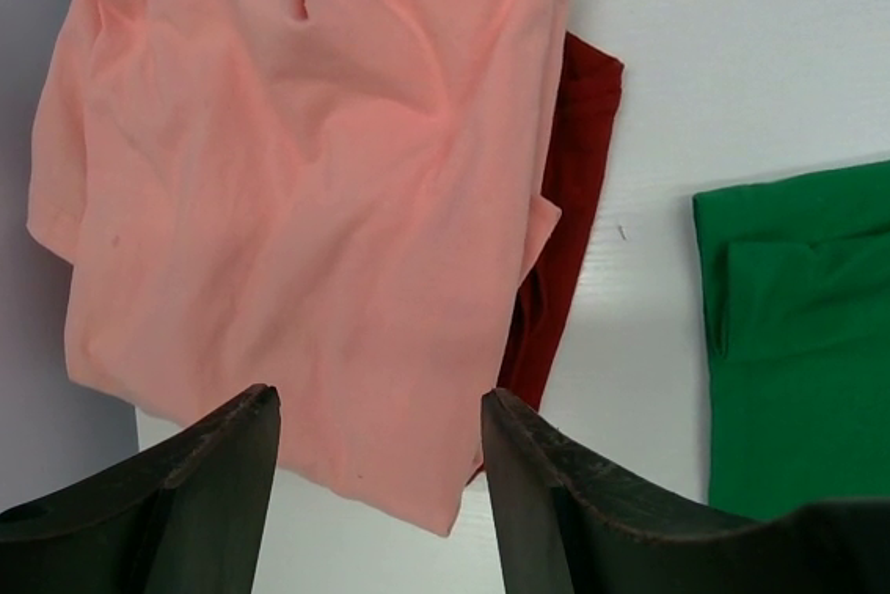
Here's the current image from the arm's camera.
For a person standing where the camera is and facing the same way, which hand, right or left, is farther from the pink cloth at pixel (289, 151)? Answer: Right
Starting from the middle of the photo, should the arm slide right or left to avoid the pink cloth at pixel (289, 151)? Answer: Right
